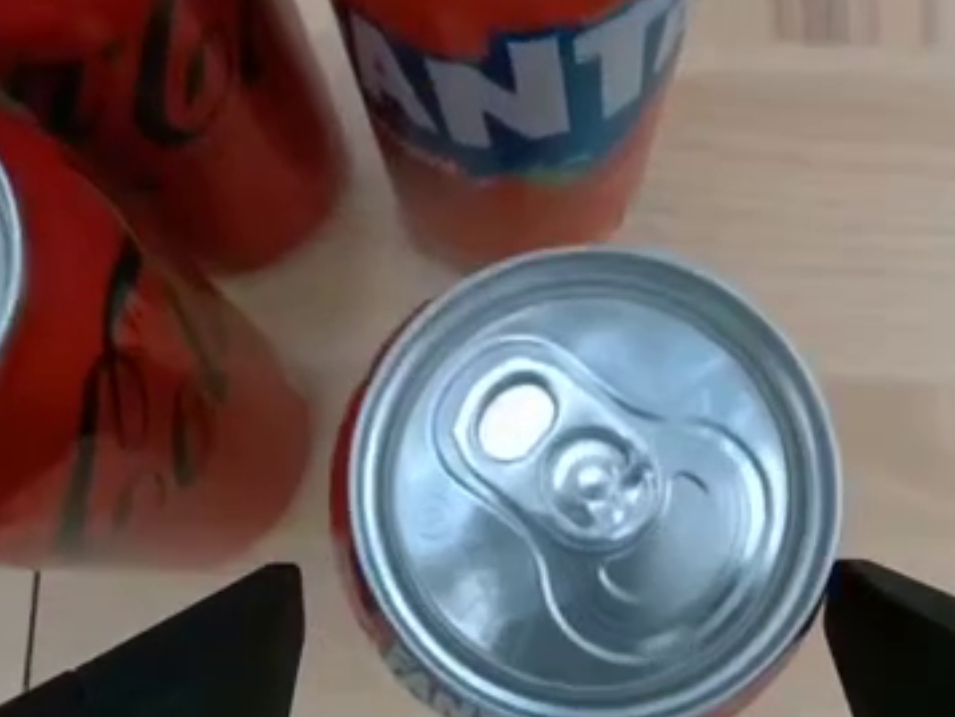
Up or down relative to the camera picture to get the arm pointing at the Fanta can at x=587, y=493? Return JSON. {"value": "up"}
